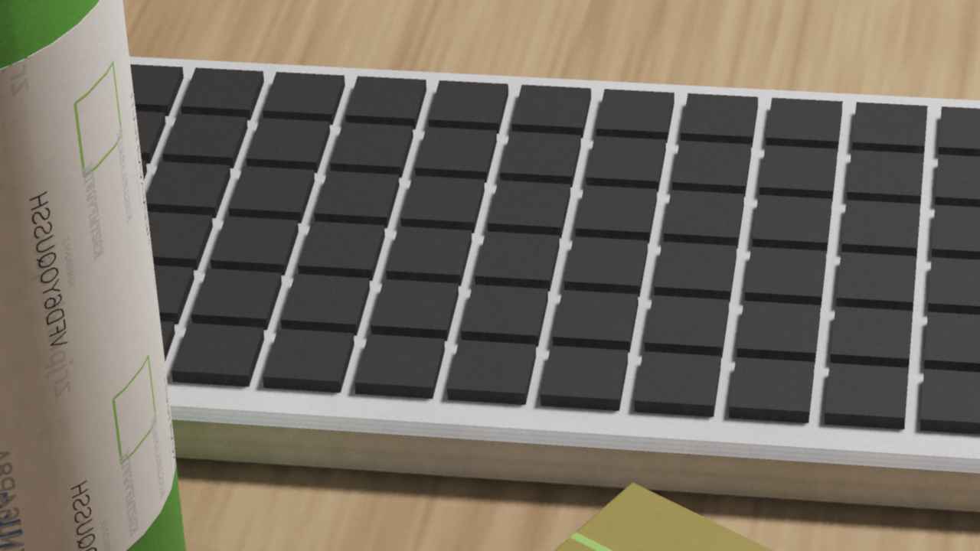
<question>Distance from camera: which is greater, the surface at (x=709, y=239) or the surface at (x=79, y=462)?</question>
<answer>The surface at (x=709, y=239).</answer>
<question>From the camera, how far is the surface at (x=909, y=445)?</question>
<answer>About 666 millimetres.</answer>
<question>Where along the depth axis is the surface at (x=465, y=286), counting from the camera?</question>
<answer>About 712 millimetres.</answer>
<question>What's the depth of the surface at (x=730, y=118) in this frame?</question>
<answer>About 754 millimetres.</answer>
